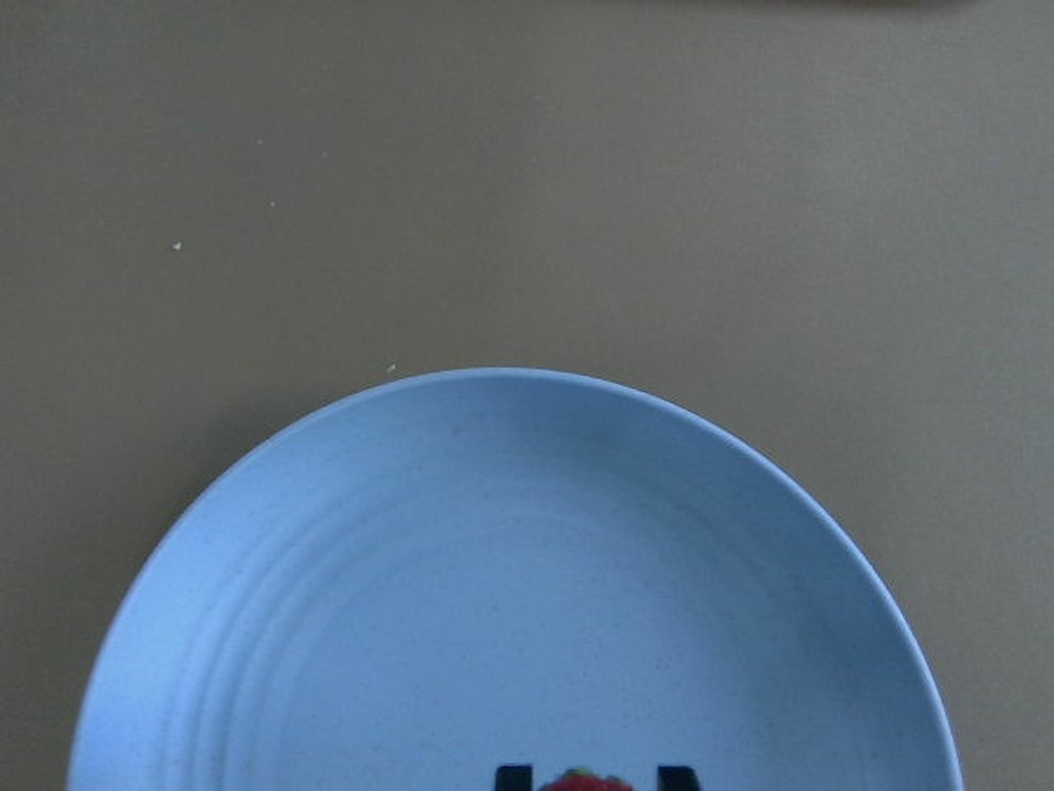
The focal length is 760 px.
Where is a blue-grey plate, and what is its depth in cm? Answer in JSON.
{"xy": [470, 572], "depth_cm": 22.3}
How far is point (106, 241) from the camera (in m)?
0.258
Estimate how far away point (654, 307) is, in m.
0.235
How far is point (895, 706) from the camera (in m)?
0.188
